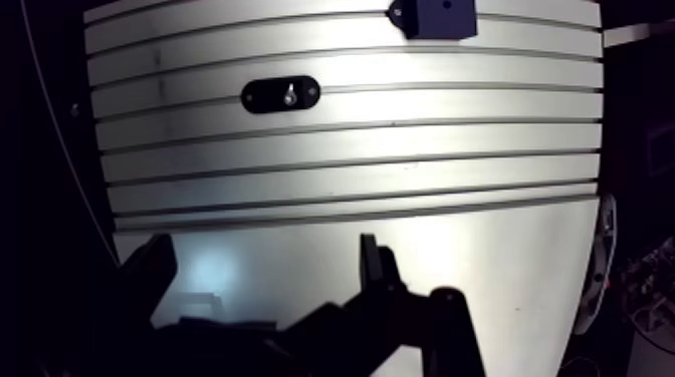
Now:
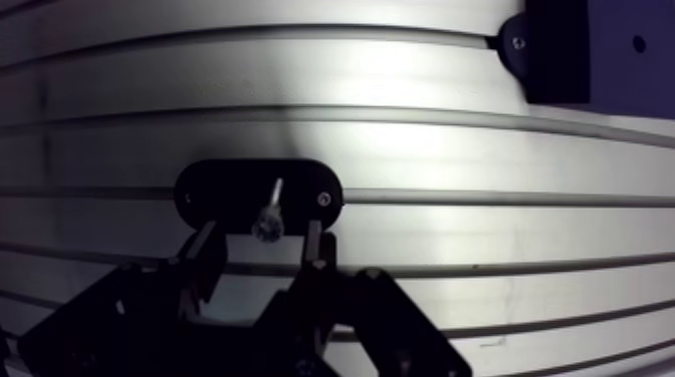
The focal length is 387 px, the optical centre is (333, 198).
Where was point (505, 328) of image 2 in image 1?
[417, 158]
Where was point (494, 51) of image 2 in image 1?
[387, 17]
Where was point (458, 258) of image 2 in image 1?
[381, 117]
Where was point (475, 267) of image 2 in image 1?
[393, 123]
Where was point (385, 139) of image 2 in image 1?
[338, 63]
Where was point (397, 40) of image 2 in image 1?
[339, 18]
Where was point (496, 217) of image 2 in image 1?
[398, 95]
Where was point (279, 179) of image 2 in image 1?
[291, 84]
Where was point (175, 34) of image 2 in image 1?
[233, 23]
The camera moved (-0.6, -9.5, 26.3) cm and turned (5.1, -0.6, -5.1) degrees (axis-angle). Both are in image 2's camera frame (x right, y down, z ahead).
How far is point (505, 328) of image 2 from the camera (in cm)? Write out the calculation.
Match in image 1: (417, 158)
Lens distortion: too large to triangulate
Depth: about 25.8 cm
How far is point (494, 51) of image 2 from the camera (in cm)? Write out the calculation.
Match in image 1: (387, 17)
Lens distortion: too large to triangulate
Depth: about 21.3 cm
